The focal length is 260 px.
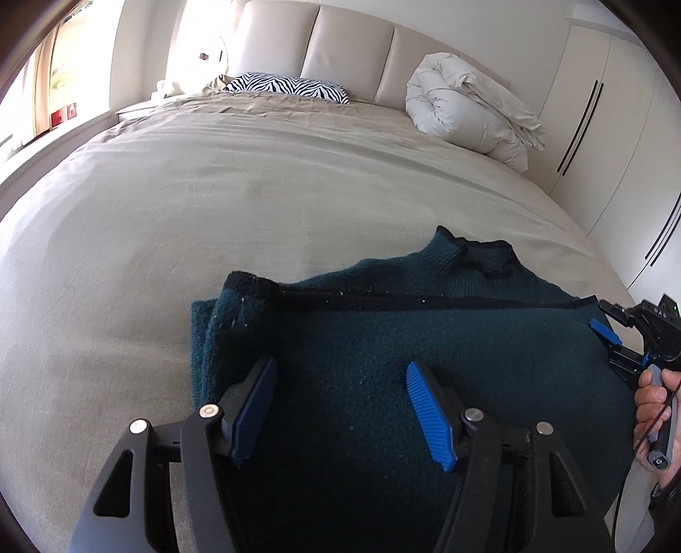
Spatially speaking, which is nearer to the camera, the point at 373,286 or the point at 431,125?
the point at 373,286

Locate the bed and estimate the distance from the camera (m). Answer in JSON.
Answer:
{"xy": [213, 203], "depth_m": 0.197}

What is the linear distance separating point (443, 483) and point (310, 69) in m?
1.638

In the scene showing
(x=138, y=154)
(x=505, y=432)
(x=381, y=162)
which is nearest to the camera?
(x=505, y=432)

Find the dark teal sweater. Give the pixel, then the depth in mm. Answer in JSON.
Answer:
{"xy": [383, 340], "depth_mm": 130}

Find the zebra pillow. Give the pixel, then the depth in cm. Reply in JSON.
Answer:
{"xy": [289, 84], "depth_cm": 92.0}

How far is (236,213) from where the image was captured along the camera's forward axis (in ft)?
0.638

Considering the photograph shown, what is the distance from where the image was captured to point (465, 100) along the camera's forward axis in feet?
2.458

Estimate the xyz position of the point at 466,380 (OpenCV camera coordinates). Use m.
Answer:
(0.067, 0.046, 0.122)

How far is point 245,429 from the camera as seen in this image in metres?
0.068

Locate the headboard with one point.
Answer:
[348, 43]

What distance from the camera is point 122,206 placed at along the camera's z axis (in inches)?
6.56

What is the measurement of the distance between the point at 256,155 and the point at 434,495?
14.48 inches

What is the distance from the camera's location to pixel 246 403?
0.075 m

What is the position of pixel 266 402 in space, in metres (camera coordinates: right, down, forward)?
(-0.028, 0.041, 0.091)

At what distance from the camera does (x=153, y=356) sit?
0.099 metres

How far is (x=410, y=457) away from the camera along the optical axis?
0.296ft

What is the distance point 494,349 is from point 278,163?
29.7cm

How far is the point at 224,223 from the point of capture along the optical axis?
0.182 m

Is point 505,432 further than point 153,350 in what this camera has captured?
No

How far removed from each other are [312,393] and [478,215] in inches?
14.19
